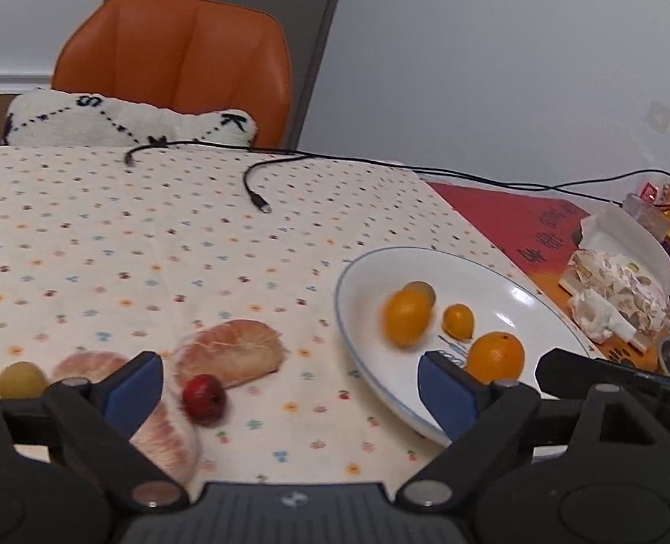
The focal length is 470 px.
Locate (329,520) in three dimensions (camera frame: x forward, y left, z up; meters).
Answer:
(0.056, 0.000, -0.033)

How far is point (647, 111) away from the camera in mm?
744

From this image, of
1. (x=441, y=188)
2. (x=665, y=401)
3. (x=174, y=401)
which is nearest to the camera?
(x=665, y=401)

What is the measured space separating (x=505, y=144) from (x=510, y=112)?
0.263 feet

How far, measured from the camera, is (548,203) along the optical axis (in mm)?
817

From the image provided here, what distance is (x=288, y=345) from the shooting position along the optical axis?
300 mm

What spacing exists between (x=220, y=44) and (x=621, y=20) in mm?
864

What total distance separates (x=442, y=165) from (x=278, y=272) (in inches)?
39.83

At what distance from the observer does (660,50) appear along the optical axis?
2.262 ft

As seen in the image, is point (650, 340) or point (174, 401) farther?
point (650, 340)

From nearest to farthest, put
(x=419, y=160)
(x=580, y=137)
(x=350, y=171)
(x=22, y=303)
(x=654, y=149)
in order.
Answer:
(x=22, y=303), (x=350, y=171), (x=654, y=149), (x=580, y=137), (x=419, y=160)

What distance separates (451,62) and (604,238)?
918 millimetres

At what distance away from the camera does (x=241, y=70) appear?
32.72 inches

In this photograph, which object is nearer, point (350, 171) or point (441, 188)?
point (350, 171)

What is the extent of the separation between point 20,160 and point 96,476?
1.482 feet

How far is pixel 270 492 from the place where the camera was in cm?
6.2

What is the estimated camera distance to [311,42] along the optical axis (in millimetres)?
1715

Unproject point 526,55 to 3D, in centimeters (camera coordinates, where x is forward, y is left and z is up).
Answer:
(98.4, -48.3, 52.3)

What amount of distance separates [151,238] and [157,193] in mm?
80

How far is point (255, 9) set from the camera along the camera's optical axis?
152.4 cm

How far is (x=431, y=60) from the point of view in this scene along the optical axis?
4.148ft

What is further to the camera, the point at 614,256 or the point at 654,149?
the point at 654,149

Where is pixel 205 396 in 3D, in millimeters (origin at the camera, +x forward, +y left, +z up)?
(220, 64, -63)
